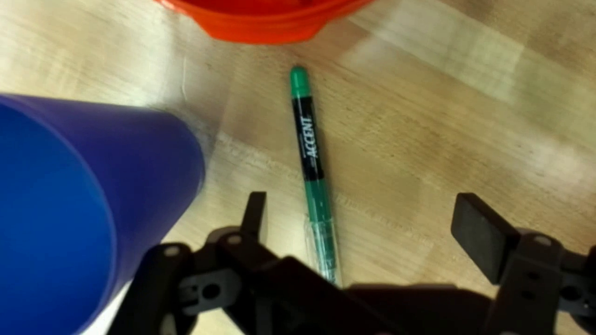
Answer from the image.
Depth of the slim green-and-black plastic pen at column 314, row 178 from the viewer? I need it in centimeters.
Around 17.2 centimeters.

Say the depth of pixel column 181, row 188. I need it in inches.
Around 6.1 inches.

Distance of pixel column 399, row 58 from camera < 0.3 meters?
Yep.

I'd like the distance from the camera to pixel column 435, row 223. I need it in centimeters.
Around 18.2 centimeters.

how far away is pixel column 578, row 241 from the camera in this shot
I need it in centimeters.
Around 17.6 centimeters.

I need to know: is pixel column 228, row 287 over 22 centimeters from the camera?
Nope.

